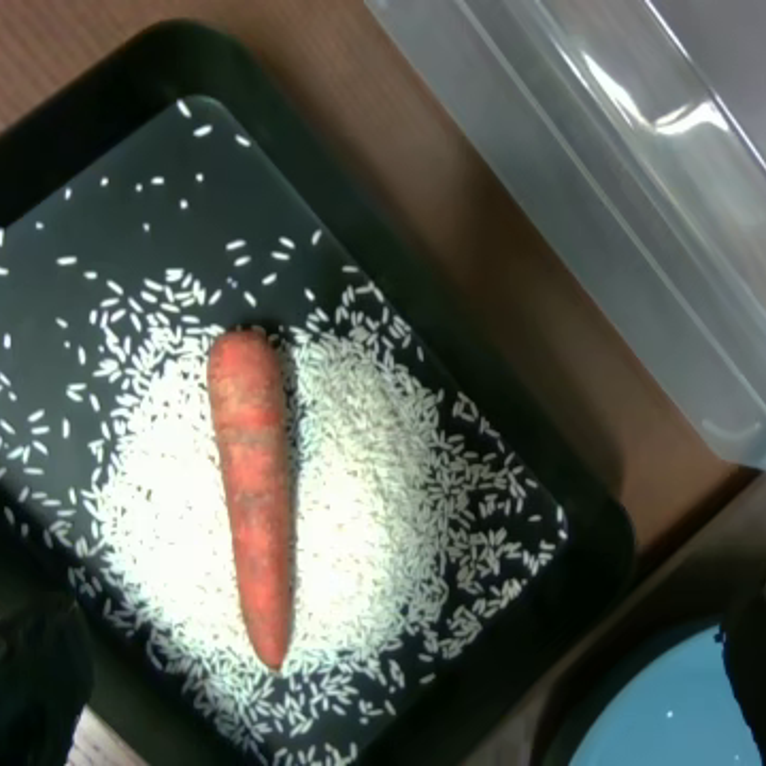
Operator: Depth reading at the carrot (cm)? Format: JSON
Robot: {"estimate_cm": 25.3}
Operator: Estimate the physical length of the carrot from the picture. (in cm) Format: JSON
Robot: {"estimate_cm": 13.0}
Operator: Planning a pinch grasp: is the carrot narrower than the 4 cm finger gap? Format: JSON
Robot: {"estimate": true}
